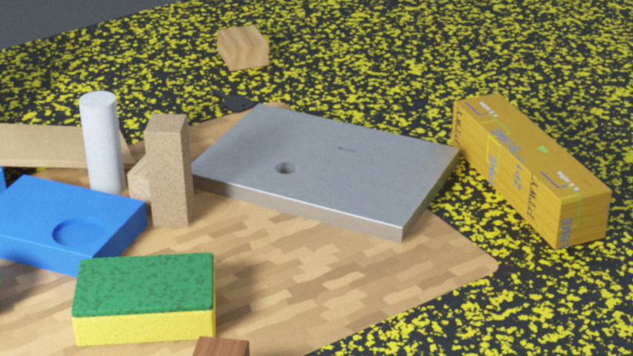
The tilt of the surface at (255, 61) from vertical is 0°.
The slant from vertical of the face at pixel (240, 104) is 89°.
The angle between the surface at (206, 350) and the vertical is 90°.
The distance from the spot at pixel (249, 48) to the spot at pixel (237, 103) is 9.0 centimetres.
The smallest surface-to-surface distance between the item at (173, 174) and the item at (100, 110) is 4.3 centimetres.
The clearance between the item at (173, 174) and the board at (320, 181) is 2.6 centimetres.
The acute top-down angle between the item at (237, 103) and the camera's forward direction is 42°.
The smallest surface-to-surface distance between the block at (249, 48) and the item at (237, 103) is 4.9 centimetres.
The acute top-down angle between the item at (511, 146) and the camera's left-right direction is 69°.
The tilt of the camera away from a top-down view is 58°.
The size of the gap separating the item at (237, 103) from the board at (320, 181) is 1.9 centimetres.
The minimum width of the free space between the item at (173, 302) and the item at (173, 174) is 8.0 centimetres.
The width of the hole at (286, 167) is 2.1 centimetres.
